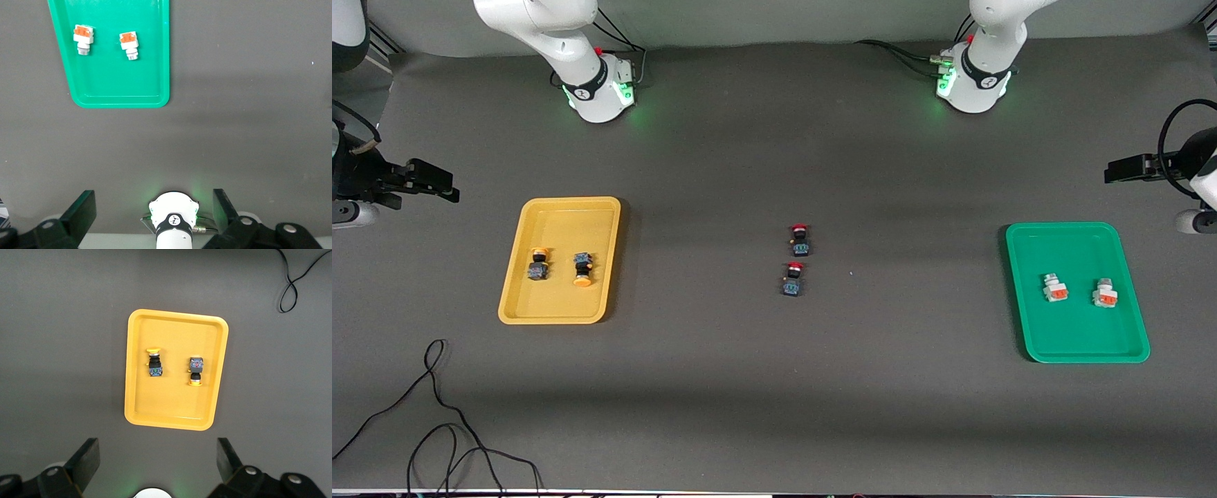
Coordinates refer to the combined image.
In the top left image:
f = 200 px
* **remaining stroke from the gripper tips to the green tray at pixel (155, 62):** 375 millimetres.
